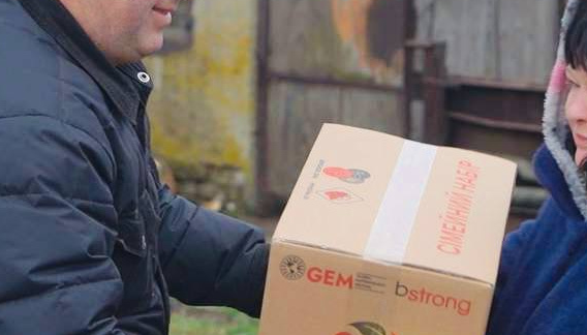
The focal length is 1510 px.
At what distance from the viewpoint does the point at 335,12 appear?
1051 cm

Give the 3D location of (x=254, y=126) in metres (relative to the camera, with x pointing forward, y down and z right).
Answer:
(10.95, -0.30, -0.28)

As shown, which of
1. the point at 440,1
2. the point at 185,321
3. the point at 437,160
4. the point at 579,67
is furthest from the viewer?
the point at 440,1

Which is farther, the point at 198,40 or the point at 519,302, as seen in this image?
the point at 198,40

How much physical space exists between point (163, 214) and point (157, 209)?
0.70 ft

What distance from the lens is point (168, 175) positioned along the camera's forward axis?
426 inches

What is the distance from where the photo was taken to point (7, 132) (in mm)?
2070

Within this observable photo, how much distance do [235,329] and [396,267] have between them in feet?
16.3

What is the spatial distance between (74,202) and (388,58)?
8327mm

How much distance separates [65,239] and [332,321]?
47cm

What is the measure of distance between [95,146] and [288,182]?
342 inches

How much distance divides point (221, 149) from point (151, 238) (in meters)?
8.72

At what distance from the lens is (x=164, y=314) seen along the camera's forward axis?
2.44 m

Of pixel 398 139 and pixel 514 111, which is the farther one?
pixel 514 111

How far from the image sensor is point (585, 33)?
2.14 metres

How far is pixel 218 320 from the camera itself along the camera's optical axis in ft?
24.3

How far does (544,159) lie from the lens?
2.31 metres

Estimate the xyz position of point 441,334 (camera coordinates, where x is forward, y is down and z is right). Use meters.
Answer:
(2.23, 0.24, 0.22)

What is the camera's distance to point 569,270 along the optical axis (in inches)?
84.9

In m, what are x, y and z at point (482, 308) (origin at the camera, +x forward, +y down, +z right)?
(2.21, 0.20, 0.27)

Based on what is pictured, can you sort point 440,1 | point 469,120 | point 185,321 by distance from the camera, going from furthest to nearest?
point 440,1 → point 469,120 → point 185,321

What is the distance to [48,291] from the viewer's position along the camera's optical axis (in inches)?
80.1

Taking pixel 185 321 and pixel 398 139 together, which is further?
pixel 185 321
